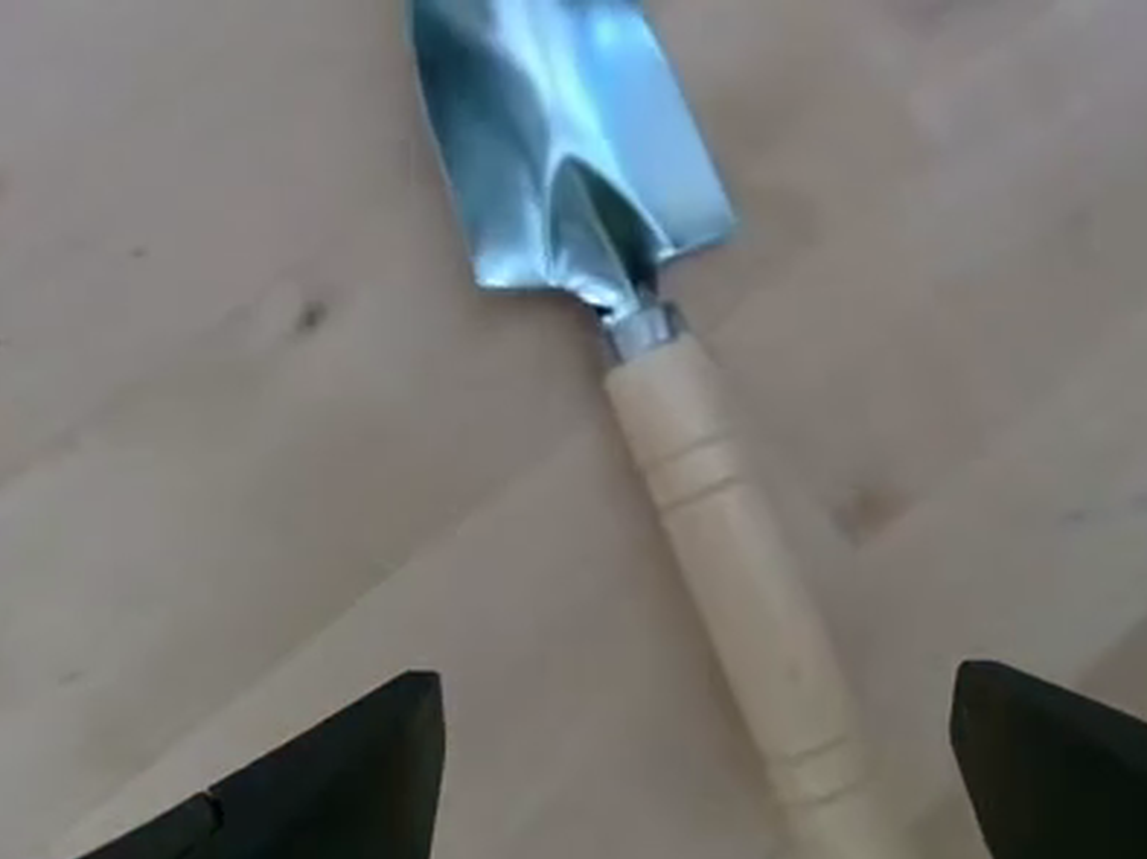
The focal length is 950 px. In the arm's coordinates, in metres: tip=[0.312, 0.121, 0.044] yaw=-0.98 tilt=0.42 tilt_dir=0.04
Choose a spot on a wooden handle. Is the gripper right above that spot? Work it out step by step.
Wooden handle: pixel (743, 572)
Where the gripper would land: (601, 650)
Offset right in the picture: about 0.024 m
Offset up in the picture: about 0.013 m
Picture right, in the arm's axes = (cos(yaw), sin(yaw)) = (cos(-0.98), sin(-0.98)) = (0.557, -0.830)
Picture up, in the arm's axes = (-sin(yaw), cos(yaw)) = (0.830, 0.557)
Move = offset right * picture right + offset up * picture up = 0.024 * (0.557, -0.830) + 0.013 * (0.830, 0.557) = (0.024, -0.013) m
Goal = tip + move = (0.312, 0.121) + (0.024, -0.013) = (0.336, 0.108) m
Distance to move = sqrt(0.024^2 + (-0.013)^2) = 0.027 m
Lined up (within 0.02 m)? 0.027 >= 0.02, so no
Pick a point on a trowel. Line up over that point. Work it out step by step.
Trowel: pixel (586, 190)
Where the gripper would land: (601, 650)
Offset right in the picture: about -0.004 m
Offset up in the picture: about 0.073 m
Picture right, in the arm's axes = (cos(yaw), sin(yaw)) = (cos(-0.98), sin(-0.98)) = (0.557, -0.830)
Picture up, in the arm's axes = (-sin(yaw), cos(yaw)) = (0.830, 0.557)
Move = offset right * picture right + offset up * picture up = -0.004 * (0.557, -0.830) + 0.073 * (0.830, 0.557) = (0.058, 0.044) m
Goal = tip + move = (0.312, 0.121) + (0.058, 0.044) = (0.370, 0.165) m
Distance to move = sqrt(0.058^2 + 0.044^2) = 0.073 m
Lined up already (within 0.02 m)? 0.073 >= 0.02, so no
